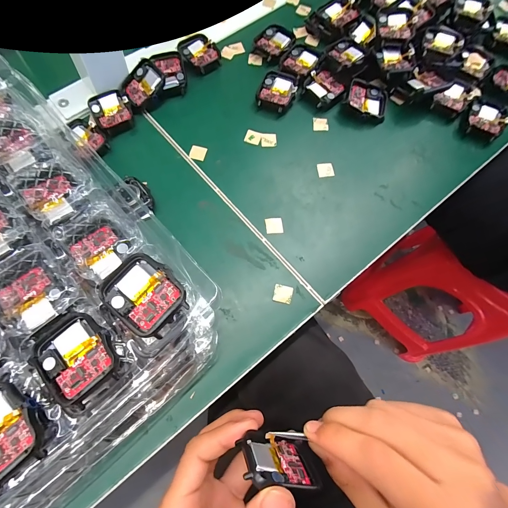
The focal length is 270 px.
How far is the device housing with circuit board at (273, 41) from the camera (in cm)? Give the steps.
Edge pixels: (290, 30), (263, 60)
Actual span ~ 4.4 cm
Span in the image = sqrt((290 - 263)**2 + (60 - 30)**2) = 40 px
Depth = focal length * actual span / span in the image = 270 * 4.4 / 40 = 29.7 cm
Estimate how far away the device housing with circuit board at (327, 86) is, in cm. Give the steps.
Edge pixels: (310, 72), (341, 100)
Actual span ~ 4.4 cm
Span in the image = sqrt((341 - 310)**2 + (100 - 72)**2) = 42 px
Depth = focal length * actual span / span in the image = 270 * 4.4 / 42 = 28.3 cm
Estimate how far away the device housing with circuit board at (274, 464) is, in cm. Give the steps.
Edge pixels: (244, 478), (321, 478)
Actual span ~ 4.7 cm
Span in the image = 321 - 244 = 77 px
Depth = focal length * actual span / span in the image = 270 * 4.7 / 77 = 16.5 cm
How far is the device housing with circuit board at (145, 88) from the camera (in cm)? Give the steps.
Edge pixels: (131, 104), (162, 73)
Actual span ~ 4.5 cm
Span in the image = sqrt((162 - 131)**2 + (104 - 73)**2) = 44 px
Depth = focal length * actual span / span in the image = 270 * 4.5 / 44 = 27.6 cm
